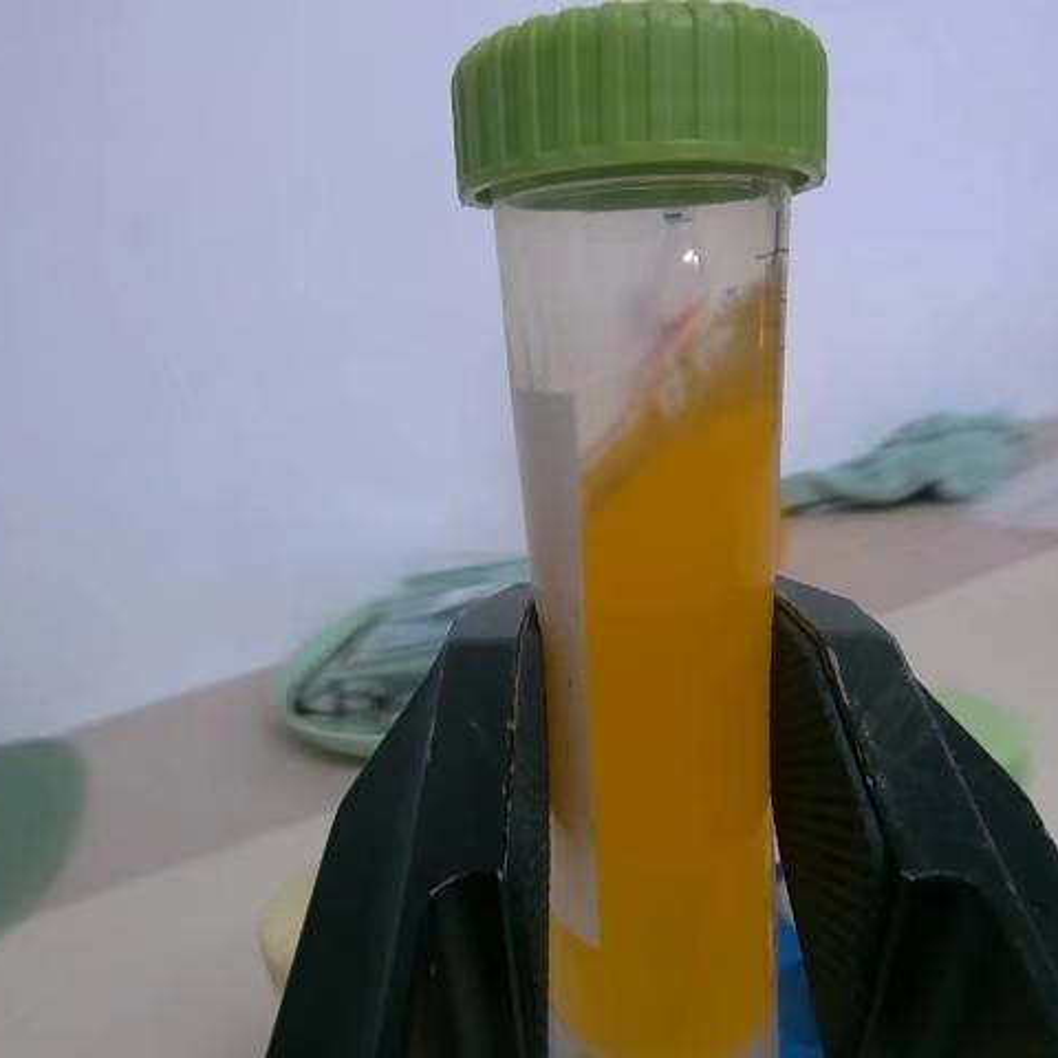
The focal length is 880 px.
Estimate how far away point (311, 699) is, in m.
0.465
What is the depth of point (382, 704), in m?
0.445
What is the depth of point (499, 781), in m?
0.064
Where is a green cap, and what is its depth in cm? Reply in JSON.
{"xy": [653, 87], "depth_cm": 6.5}
